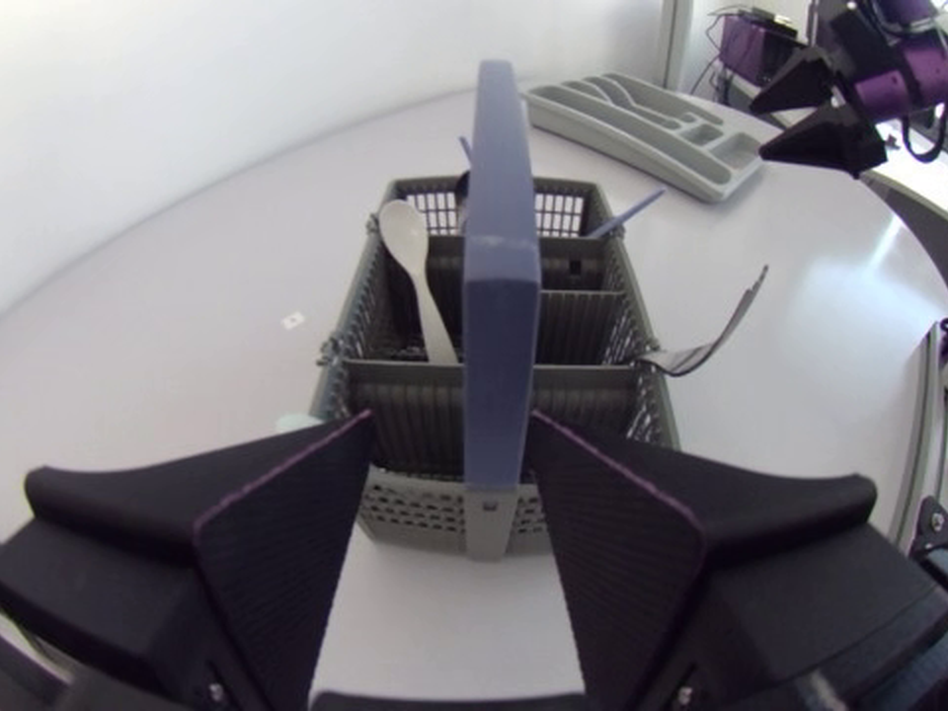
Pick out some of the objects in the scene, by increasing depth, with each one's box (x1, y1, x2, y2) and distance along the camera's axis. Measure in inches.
1. gray cutlery basket: [314, 176, 677, 553]; 10.0 in
2. white plastic spoon: [379, 199, 458, 365]; 10.3 in
3. gray cutlery tray: [523, 73, 762, 201]; 21.9 in

